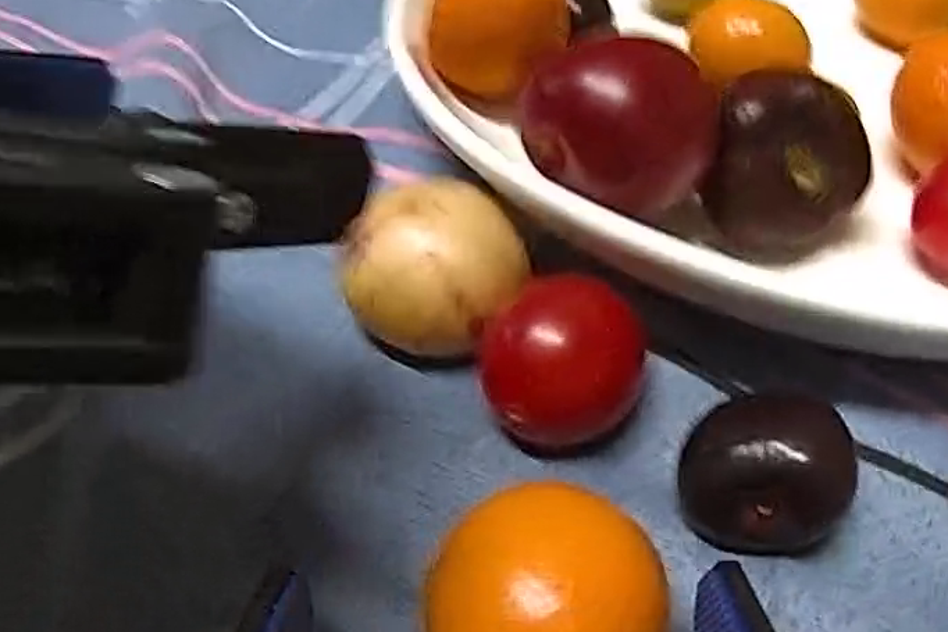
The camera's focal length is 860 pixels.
So that the arms' paths don't cross, which object should the left-hand arm in the image handle, the dark plum or the red tomato at pixel <565, 360>?

the red tomato

Does the pale yellow fruit at pixel <432, 267> sit sideways between the dark plum and the image's right edge?

no

At a constant speed, which of the orange at pixel <546, 614> or the pale yellow fruit at pixel <432, 267> would the camera reach later if heading straight for it?

the pale yellow fruit

If this scene were split into depth-ordered layers for compositing, would the layer for the orange at pixel <546, 614> sit above the layer for the pale yellow fruit at pixel <432, 267>?

yes

